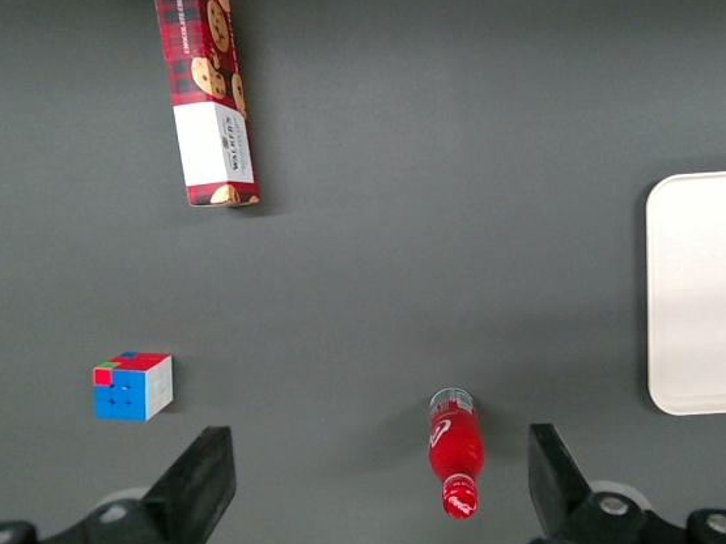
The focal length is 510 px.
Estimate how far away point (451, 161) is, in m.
0.545
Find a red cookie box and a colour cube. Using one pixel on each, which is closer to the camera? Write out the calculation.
Red cookie box: at (204, 75), depth ≈ 44.8 cm
Colour cube: at (130, 387), depth ≈ 54.0 cm
Comparison: 44.8 < 54.0
Closer to the camera: red cookie box
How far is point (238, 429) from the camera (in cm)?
58.7
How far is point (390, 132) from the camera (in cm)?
54.2
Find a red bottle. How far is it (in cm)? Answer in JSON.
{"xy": [457, 455], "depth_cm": 44.7}
